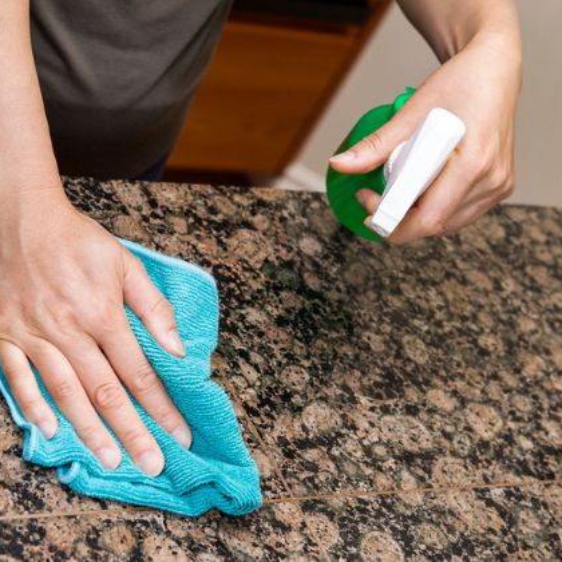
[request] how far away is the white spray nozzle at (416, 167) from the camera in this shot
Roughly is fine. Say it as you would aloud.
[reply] Forty-six inches.
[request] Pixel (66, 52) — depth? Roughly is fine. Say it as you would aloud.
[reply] Fifty-one inches.
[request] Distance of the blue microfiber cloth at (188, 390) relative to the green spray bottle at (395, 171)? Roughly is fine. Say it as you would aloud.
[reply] Nine inches.
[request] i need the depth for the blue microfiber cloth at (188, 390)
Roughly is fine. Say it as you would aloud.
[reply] Forty-three inches.
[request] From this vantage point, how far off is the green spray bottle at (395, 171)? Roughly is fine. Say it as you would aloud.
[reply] Forty-seven inches.
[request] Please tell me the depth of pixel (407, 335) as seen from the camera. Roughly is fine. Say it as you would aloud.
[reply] Fifty-two inches.
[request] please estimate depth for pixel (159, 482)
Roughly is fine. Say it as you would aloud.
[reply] Forty-three inches.
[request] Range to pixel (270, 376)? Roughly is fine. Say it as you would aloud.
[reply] Forty-eight inches.
